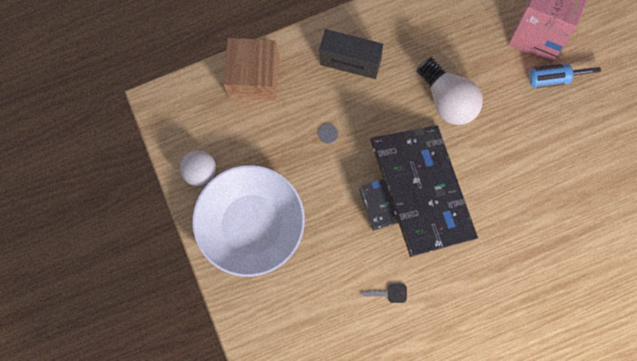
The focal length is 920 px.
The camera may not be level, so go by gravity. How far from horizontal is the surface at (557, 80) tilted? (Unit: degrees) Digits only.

51

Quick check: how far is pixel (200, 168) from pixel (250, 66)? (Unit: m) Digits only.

0.13

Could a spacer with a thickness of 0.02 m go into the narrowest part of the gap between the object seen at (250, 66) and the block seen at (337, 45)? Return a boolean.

True

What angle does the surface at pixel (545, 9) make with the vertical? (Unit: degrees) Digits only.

89

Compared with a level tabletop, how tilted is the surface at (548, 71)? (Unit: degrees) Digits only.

9

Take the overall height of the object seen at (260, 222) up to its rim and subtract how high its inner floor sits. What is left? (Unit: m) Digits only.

0.03

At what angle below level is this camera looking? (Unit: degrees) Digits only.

79

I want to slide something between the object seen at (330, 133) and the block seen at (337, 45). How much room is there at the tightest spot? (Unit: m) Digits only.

0.07

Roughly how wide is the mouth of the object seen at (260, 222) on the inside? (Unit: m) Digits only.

0.12

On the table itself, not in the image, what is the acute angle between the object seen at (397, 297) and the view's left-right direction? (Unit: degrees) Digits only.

1

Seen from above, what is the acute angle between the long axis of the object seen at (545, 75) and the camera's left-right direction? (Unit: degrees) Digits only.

7

